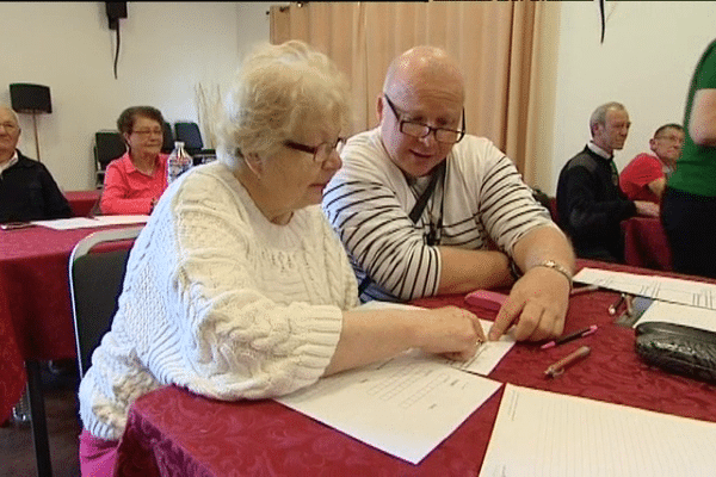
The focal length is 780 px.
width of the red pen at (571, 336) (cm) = 0.9
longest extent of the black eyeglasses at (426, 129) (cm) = 17.4
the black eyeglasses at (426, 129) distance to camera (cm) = 152.4
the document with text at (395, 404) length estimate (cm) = 28.1
